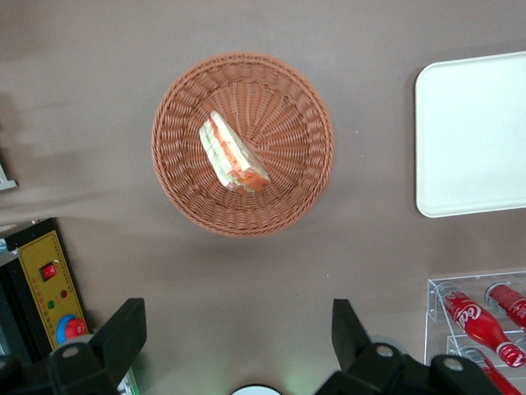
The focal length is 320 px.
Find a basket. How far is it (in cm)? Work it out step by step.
Location: (269, 103)
Edges: (243, 53), (243, 236)
Apparent span = 236 − 53 = 183 px
Physical span ≈ 29.1 cm
Distance = focal length × physical span / apparent span = 320 × 29.1 / 183 = 50.9 cm
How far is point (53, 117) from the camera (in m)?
0.557
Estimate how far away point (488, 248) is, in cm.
60.4
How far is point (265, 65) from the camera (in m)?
0.484
